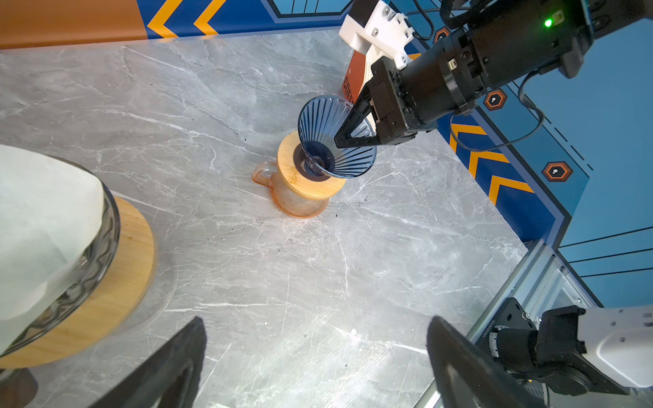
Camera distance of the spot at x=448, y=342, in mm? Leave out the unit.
82

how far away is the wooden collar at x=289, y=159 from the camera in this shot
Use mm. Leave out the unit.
297

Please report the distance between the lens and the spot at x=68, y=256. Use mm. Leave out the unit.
120

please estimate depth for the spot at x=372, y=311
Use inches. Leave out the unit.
14.0

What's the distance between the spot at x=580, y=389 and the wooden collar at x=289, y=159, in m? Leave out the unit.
0.457

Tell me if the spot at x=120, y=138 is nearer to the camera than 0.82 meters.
yes

